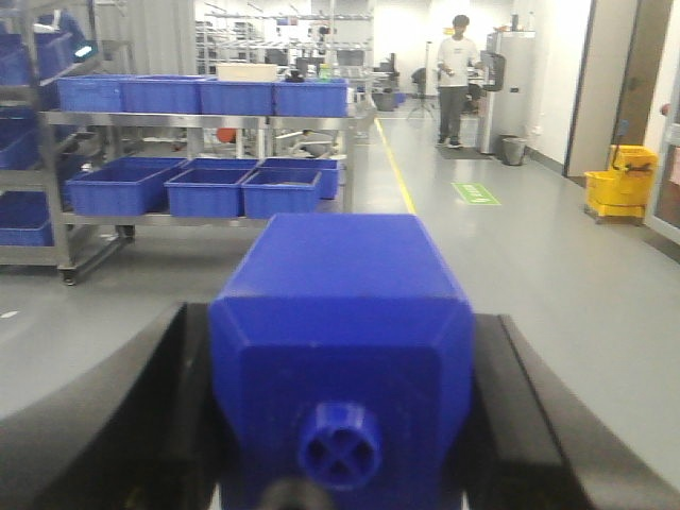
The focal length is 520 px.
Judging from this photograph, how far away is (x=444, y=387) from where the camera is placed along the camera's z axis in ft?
0.25

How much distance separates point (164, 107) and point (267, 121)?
479 mm

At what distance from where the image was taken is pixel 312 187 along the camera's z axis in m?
2.38

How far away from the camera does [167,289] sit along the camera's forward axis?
2.59 m

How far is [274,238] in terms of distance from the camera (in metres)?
0.11

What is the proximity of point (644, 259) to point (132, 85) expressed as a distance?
9.416ft

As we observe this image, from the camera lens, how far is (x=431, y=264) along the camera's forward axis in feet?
0.32

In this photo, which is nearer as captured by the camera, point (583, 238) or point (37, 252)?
point (37, 252)

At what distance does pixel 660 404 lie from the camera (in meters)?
1.80

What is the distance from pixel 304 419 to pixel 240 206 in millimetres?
2369

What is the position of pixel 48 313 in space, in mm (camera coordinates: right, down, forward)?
(-1242, 373, 2346)

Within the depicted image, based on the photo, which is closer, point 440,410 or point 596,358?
point 440,410

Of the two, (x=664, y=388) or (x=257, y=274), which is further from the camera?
(x=664, y=388)

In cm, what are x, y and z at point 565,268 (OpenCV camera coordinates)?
(130.3, 21.0, 289.2)

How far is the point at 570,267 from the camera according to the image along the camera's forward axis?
2.91 meters

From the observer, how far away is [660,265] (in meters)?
2.92

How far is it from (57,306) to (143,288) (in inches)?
14.93

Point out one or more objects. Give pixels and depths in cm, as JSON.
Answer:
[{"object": "small round knob", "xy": [341, 446], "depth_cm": 7.5}, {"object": "shorter blue block", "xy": [341, 319], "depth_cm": 7.9}]
